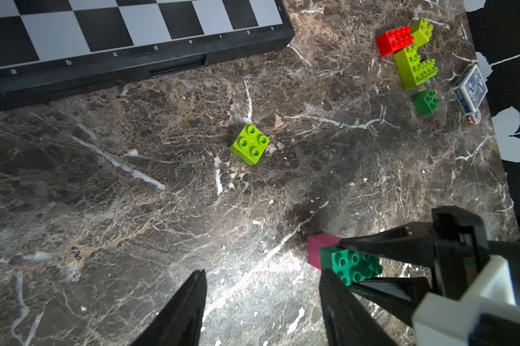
- Sweeping a ruler's edge top-to-bottom across the picture, which object does it meet first, the pink lego brick at (322,240) or the lime square brick at (251,141)?
A: the pink lego brick B: the lime square brick
- B
- Using screen coordinates where y increases downward, is the dy needed to move a cursor from the pink lego brick at (322,240) to the lime square brick at (251,141) negative or positive?
A: positive B: negative
- B
